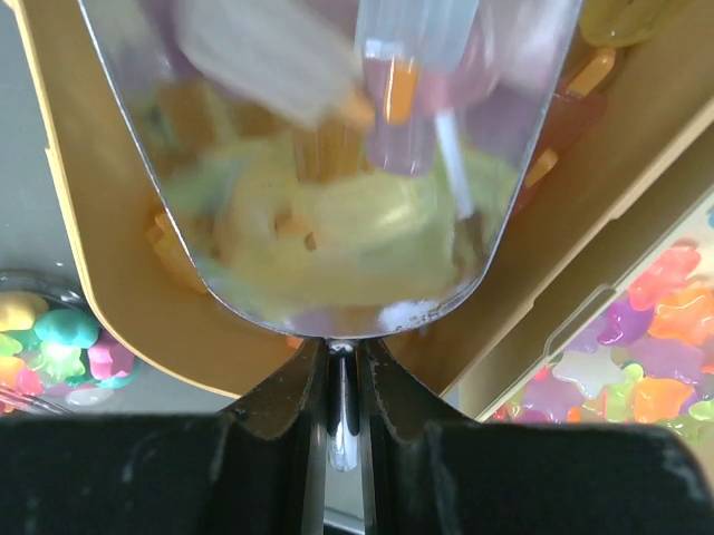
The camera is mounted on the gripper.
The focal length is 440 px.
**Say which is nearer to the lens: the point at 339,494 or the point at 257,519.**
point at 257,519

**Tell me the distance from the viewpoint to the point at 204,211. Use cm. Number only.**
9.9

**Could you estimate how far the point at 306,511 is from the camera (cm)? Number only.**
7.4

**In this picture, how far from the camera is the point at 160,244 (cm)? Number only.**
12.4

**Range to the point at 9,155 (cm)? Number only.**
14.1

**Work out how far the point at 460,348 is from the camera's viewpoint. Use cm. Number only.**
12.0

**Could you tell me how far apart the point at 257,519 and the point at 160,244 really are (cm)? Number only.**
9.3

